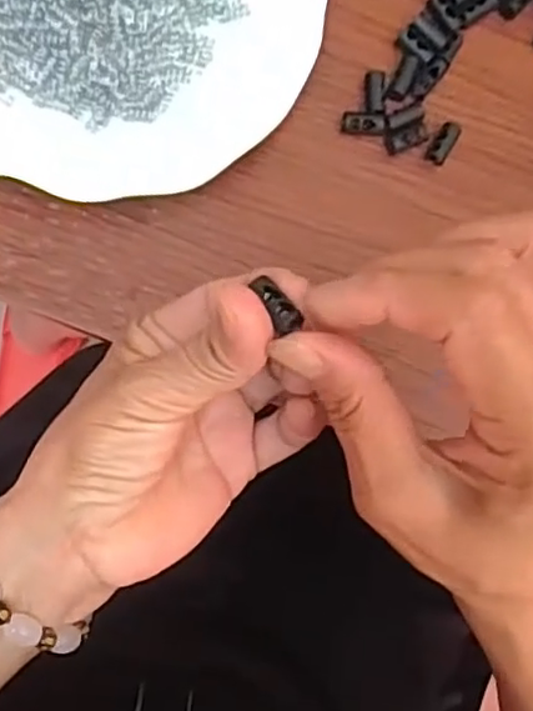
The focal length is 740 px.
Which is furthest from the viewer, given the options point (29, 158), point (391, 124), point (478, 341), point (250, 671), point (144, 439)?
point (250, 671)

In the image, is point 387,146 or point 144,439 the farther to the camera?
point 387,146

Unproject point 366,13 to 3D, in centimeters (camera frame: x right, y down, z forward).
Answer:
(4.6, -15.7, 36.7)

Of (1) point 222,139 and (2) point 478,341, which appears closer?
(2) point 478,341

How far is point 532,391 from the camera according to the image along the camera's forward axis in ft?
0.622

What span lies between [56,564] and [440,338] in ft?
0.465

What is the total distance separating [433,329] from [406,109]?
19.8 cm

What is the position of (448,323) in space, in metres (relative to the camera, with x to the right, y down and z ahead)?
(0.045, -0.008, 0.190)

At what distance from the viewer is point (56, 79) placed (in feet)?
1.068

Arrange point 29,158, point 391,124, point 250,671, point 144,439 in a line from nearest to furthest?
point 144,439 → point 29,158 → point 391,124 → point 250,671

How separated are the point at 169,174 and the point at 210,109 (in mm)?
35

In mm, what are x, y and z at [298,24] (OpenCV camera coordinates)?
(13, -141, 338)

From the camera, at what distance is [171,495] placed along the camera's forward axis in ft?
0.852

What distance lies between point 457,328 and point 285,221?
0.172 m

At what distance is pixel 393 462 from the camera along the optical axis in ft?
0.707

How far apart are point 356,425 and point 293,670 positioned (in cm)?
25.7

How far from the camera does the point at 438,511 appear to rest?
0.213 metres

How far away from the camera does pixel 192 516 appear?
0.874 ft

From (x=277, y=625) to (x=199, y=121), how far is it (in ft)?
0.911

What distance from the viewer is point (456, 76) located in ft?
1.205

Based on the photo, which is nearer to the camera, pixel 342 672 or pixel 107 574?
pixel 107 574

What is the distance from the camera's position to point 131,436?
0.746 ft

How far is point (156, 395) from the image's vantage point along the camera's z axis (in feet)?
0.744
